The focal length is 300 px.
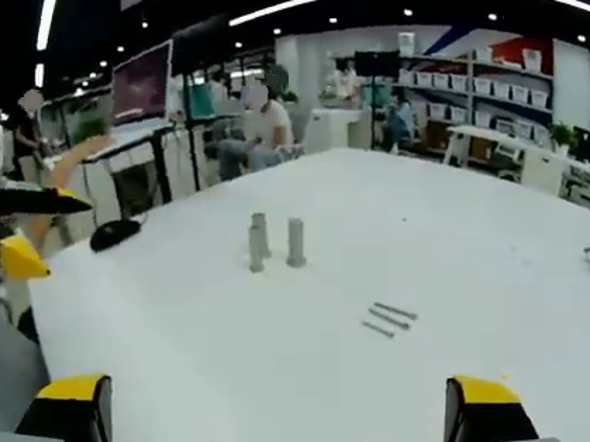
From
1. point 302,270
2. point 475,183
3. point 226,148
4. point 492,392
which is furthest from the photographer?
point 226,148

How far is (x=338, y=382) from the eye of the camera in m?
0.230

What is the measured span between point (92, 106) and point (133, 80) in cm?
482.5

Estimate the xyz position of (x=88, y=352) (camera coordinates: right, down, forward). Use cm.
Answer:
(-22.4, 13.9, 24.3)

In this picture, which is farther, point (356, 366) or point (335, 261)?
point (335, 261)

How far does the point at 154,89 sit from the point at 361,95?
4058 mm

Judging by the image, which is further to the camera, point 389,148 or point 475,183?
point 389,148

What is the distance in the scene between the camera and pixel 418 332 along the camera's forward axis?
0.278m

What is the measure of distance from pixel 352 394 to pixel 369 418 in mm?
28

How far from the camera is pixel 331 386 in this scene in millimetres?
225

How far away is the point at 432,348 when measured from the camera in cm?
25.6

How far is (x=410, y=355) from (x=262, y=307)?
170 millimetres

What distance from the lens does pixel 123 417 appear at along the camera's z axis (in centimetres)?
18.1

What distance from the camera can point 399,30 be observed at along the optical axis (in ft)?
15.032

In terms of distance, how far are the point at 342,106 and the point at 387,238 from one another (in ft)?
14.682

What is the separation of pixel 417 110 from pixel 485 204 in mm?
4971

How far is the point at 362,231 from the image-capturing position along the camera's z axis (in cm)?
49.8

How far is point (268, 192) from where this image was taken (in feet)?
2.304

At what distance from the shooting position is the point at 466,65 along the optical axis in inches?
156.87

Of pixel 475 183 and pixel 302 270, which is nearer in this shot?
pixel 302 270

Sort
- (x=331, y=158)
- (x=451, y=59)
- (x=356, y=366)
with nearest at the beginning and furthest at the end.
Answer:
(x=356, y=366) < (x=331, y=158) < (x=451, y=59)

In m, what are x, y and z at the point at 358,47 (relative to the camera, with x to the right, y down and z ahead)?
(1.279, -3.383, 5.007)

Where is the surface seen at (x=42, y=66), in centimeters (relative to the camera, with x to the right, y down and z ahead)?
(-415.3, -282.5, 319.6)
